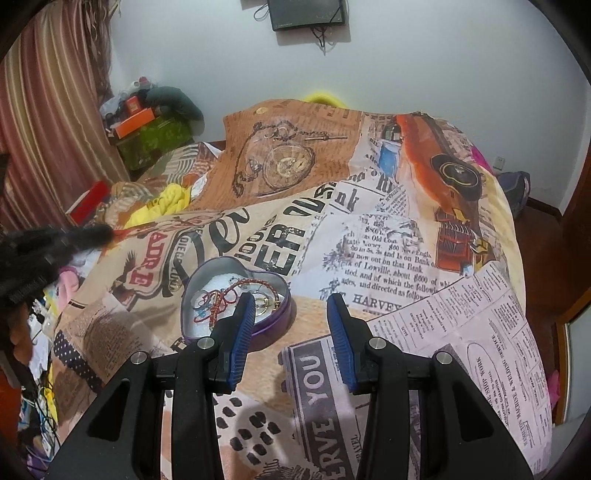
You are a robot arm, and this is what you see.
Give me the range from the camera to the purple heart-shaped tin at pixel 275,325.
0.178 m
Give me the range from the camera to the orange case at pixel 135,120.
1.061 m
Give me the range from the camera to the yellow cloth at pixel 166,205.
0.542 m
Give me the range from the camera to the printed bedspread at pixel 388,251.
0.233 m
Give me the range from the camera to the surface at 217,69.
1.128 m
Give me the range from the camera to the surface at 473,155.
0.430 m
